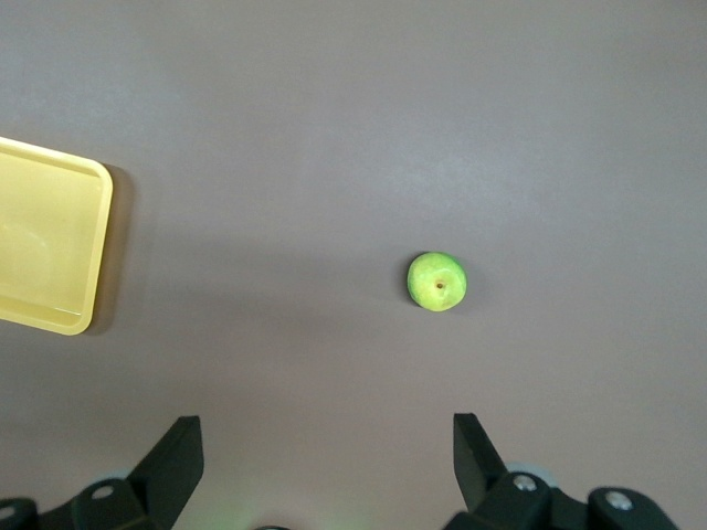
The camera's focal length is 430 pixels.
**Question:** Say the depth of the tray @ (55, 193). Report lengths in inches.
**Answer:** Roughly 24.8 in.

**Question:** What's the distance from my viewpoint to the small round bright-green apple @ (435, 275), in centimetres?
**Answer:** Around 56.5 cm.

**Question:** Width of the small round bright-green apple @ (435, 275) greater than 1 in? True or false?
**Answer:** true

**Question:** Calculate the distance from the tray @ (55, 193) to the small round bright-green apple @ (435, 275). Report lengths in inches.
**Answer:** 22.4 in

